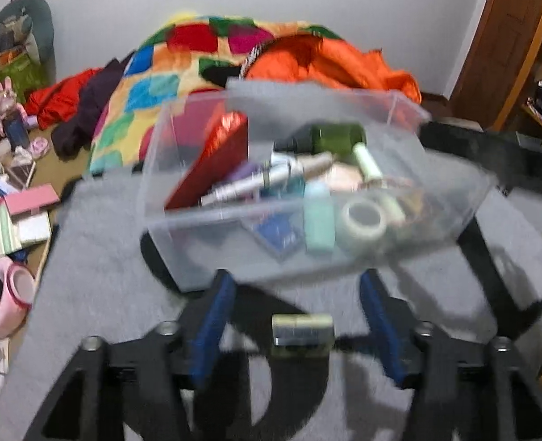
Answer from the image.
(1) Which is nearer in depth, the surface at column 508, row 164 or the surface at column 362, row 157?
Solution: The surface at column 508, row 164.
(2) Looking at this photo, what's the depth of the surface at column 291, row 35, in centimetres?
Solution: Approx. 46.2 centimeters.
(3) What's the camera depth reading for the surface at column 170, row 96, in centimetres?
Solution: Approx. 53.1 centimeters.
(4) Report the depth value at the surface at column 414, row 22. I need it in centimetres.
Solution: Approx. 139.7 centimeters.
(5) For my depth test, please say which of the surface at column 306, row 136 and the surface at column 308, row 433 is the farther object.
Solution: The surface at column 306, row 136.
